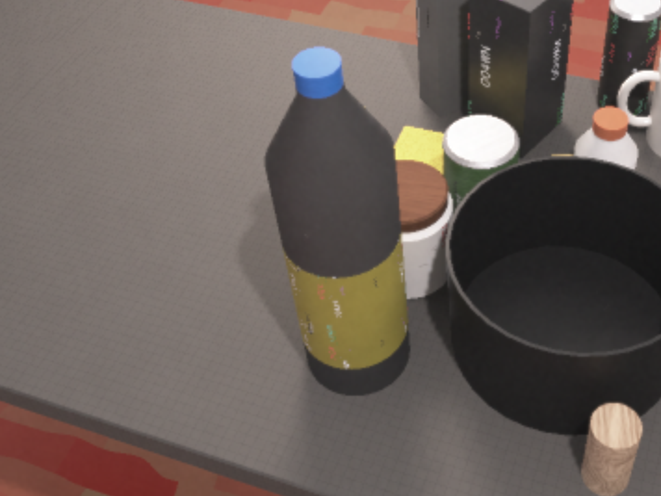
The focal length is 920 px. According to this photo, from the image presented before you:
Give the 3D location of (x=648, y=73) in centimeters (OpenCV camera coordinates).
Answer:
(30.7, -16.8, 85.4)

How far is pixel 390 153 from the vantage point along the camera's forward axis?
1.992 ft

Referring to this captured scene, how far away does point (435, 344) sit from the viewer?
0.789 meters

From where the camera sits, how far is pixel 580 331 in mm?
776

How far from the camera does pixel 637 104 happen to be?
3.037 ft

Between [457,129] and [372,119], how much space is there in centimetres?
20.2

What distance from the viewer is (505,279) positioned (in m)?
0.820

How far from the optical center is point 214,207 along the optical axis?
3.028 feet

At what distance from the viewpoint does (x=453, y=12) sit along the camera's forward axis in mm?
880

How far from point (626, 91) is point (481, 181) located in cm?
22.6

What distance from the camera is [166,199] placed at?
3.073 feet

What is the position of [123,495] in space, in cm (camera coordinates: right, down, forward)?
(-30.7, 36.8, 145.1)

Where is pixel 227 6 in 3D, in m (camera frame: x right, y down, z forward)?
(-0.254, -0.593, 2.261)

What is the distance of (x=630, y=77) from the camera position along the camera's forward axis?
86.3 centimetres
